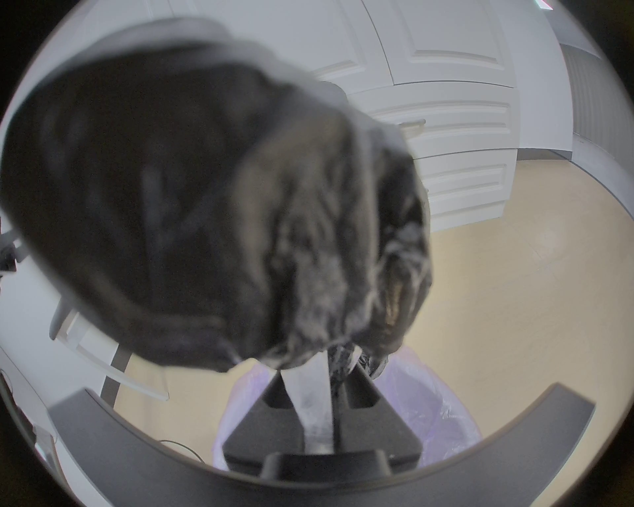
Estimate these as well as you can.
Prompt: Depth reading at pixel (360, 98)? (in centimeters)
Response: 28.5 cm.

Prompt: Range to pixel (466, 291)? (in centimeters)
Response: 33.6 cm.

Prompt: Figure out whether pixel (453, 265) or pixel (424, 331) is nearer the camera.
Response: Pixel (424, 331).

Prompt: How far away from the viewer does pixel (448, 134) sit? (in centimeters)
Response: 30.2 cm.

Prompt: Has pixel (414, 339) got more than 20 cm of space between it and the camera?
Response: Yes.

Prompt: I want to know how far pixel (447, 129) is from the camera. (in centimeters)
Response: 29.4 cm.

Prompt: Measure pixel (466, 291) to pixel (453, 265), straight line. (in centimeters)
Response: 8.9 cm.

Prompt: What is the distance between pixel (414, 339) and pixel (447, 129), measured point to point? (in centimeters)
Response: 50.1 cm.

